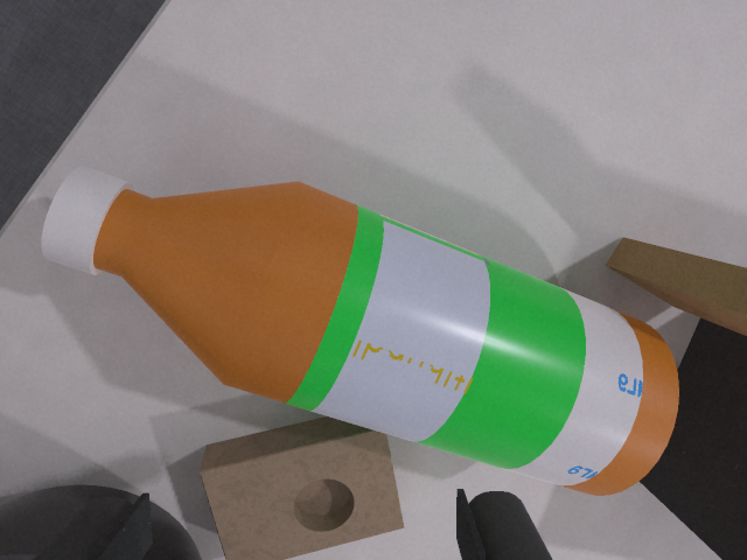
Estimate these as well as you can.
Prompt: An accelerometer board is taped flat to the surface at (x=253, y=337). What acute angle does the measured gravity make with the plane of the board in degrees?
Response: 79

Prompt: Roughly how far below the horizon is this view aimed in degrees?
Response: 74

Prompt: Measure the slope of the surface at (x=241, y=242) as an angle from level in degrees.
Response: 40

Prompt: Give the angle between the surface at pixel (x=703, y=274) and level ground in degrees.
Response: 90

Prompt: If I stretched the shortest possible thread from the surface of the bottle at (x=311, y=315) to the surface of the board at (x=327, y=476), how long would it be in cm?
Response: 1.1

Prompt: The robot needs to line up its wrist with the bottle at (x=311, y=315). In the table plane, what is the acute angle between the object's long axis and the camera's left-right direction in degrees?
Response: 23

